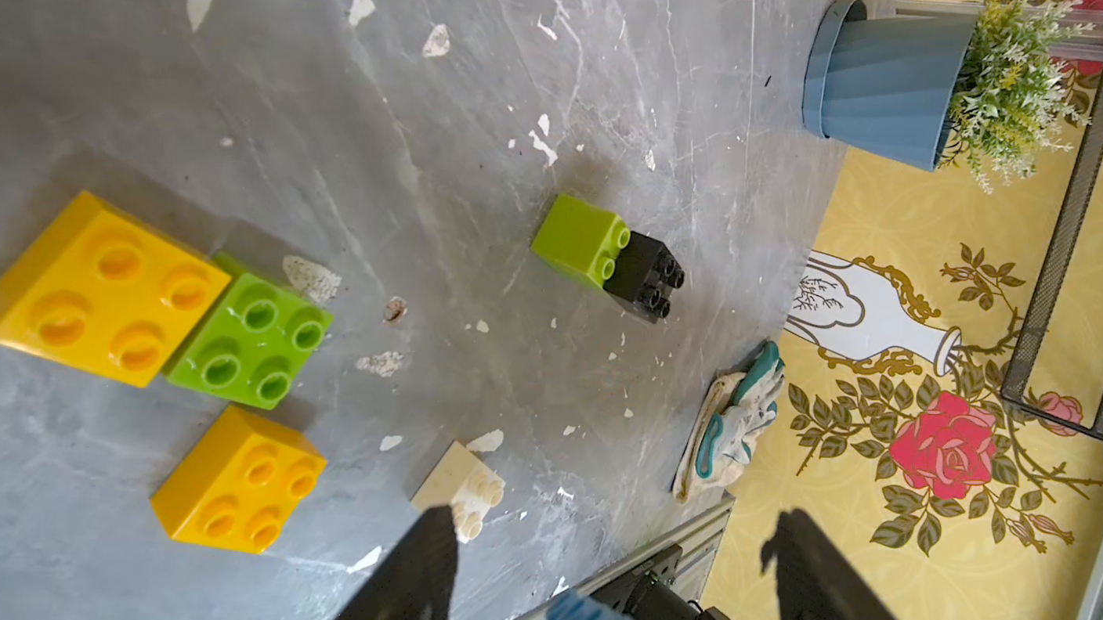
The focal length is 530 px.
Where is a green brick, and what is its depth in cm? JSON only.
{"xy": [255, 339], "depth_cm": 15.0}
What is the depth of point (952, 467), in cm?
68.0
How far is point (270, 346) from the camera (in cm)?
15.4
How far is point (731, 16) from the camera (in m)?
0.37
